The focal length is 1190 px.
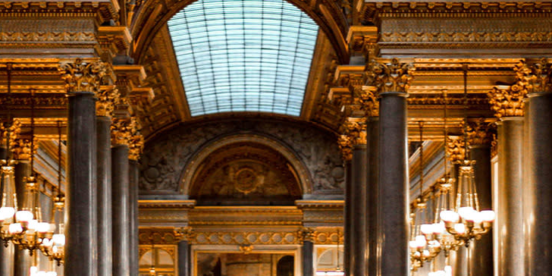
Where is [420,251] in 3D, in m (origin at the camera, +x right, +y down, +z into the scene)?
(4.37, 3.43, 36.37)

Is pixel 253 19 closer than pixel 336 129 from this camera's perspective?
Yes

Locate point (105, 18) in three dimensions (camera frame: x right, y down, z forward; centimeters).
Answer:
(-333, -232, 2314)

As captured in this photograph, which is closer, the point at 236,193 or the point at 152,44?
the point at 152,44

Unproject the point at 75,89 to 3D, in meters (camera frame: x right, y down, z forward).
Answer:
(-3.85, -0.94, 22.84)

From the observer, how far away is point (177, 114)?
53.0 m

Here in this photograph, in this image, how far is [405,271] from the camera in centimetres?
2278

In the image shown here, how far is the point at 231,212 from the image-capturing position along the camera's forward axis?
56.2 metres

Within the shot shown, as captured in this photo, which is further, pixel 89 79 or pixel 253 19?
pixel 253 19

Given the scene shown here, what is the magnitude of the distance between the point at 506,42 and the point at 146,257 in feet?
113

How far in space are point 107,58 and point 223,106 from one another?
98.2ft

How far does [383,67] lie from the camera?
23.0 metres

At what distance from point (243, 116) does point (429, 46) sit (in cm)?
3243

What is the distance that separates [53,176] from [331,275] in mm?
18739

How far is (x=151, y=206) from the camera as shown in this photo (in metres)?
53.2

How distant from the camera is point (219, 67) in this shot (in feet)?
163

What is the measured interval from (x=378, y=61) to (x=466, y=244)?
544 centimetres

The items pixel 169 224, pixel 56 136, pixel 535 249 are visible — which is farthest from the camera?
pixel 169 224

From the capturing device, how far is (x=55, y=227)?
35517mm

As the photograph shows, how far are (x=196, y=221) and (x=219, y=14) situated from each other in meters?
15.8

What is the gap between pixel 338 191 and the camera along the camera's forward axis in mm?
54009

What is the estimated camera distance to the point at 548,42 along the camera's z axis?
2277 centimetres

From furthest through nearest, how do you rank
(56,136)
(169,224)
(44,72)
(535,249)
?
1. (169,224)
2. (56,136)
3. (44,72)
4. (535,249)
